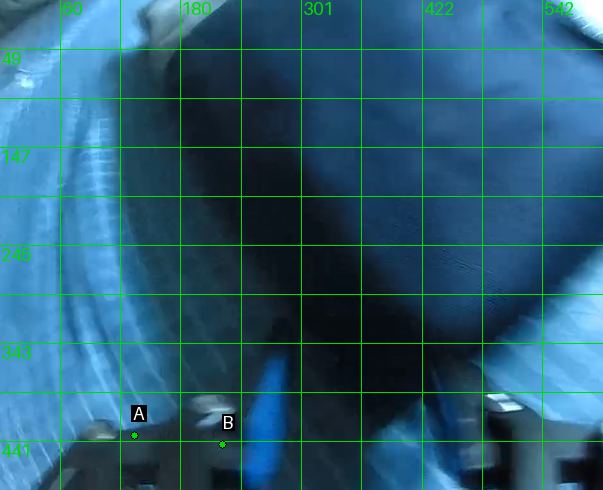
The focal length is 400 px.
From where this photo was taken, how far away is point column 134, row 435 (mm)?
78 millimeters
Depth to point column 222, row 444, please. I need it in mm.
75 millimeters
